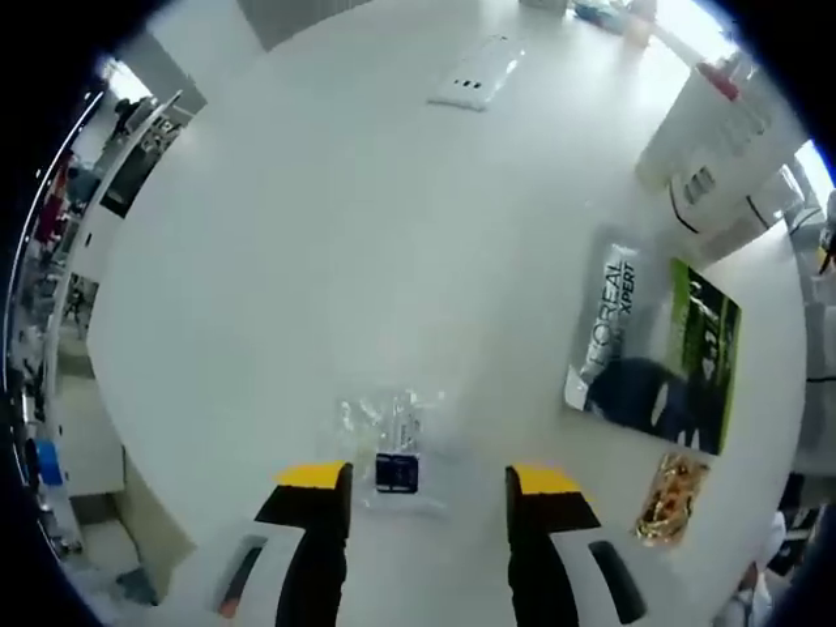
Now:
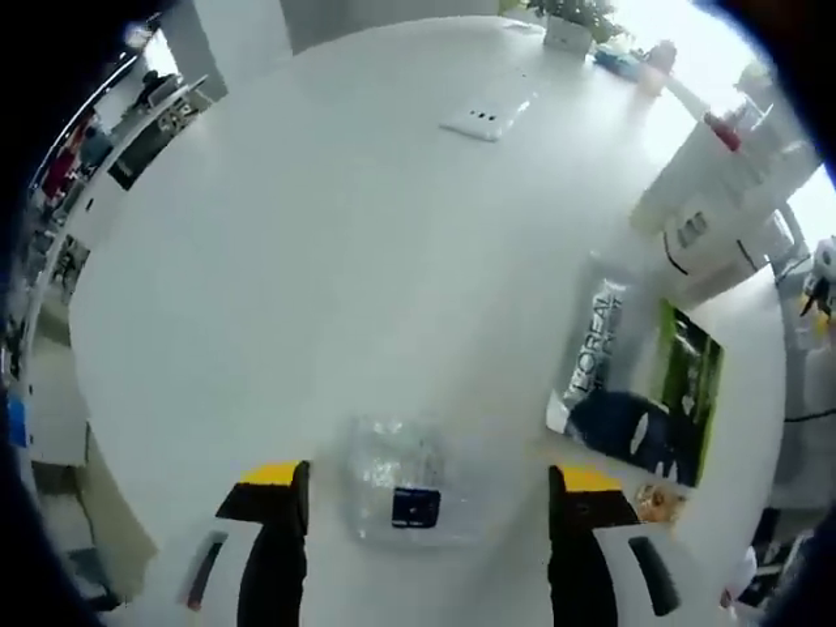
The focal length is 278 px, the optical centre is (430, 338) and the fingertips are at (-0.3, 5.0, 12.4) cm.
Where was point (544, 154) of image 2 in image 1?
[536, 117]
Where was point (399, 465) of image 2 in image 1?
[379, 431]
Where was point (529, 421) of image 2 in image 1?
[548, 398]
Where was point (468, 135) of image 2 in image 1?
[456, 105]
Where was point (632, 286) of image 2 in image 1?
[642, 249]
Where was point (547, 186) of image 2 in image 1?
[541, 146]
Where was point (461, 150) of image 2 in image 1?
[451, 122]
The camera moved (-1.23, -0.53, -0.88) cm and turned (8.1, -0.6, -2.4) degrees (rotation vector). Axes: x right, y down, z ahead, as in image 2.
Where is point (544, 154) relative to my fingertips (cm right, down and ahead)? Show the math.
Match in image 1: (536, 117)
Lens distortion: too large to triangulate
Depth by eye ≈ 17.9 cm
Right of the camera ≈ 9.5 cm
Down from the camera ≈ -15.3 cm
Offset = (right, down, depth) - fingertips = (9.5, -15.3, 17.9) - (-0.3, 5.0, 12.4) = (9.8, -20.3, 5.5) cm
Between the fingers? no
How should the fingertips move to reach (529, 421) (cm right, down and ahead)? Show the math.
Match in image 1: (548, 398)
Lens distortion: too large to triangulate
Depth by eye ≈ 13.0 cm
Right of the camera ≈ 5.1 cm
Down from the camera ≈ 4.2 cm
Offset = (right, down, depth) - fingertips = (5.1, 4.2, 13.0) - (-0.3, 5.0, 12.4) = (5.4, -0.8, 0.6) cm
Between the fingers? no
